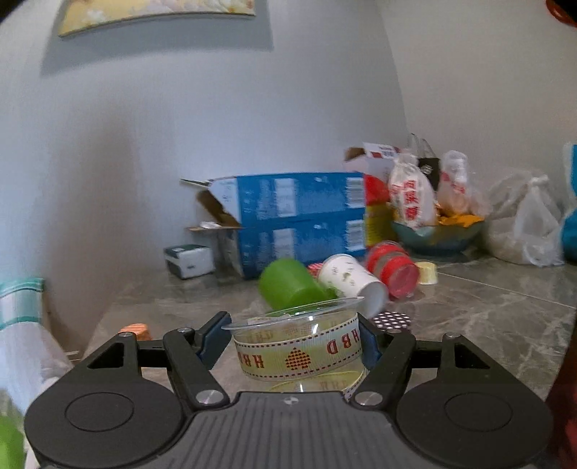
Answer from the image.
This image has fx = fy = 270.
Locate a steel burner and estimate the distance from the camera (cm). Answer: Not found.
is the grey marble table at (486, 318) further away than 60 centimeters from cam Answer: Nope.
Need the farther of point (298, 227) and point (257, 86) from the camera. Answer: point (257, 86)
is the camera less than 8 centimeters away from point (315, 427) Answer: Yep.
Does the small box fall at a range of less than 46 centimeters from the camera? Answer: Nope.
